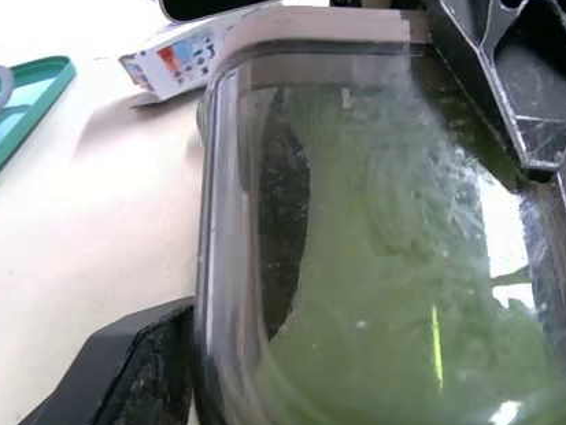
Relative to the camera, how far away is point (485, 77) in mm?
82

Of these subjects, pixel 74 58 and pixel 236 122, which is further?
pixel 74 58

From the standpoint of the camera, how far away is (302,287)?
7.6cm

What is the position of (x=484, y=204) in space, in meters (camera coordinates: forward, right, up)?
(0.078, 0.030, 0.001)

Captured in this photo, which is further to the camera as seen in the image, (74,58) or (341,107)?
(74,58)

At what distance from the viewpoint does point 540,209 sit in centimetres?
7.7

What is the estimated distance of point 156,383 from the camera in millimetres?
75

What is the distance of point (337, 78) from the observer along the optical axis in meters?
0.090

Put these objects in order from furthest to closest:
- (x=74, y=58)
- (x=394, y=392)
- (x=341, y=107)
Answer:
(x=74, y=58) > (x=341, y=107) > (x=394, y=392)

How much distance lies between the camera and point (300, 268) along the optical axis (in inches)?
3.03

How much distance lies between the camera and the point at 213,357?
75 mm

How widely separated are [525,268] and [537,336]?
0.033 feet

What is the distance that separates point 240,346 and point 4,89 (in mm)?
431

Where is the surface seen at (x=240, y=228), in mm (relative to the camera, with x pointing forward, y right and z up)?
(83, -6, -3)

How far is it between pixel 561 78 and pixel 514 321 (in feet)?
0.133

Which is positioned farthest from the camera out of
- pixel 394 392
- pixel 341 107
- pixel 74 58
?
pixel 74 58

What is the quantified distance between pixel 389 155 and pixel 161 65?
28.8 cm

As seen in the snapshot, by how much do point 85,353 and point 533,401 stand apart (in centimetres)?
5.9

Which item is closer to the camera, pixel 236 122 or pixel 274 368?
pixel 274 368

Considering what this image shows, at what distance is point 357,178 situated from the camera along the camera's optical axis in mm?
81

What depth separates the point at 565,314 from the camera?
0.071 meters

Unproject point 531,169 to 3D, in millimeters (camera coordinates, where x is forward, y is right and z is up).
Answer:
(77, 37, 6)
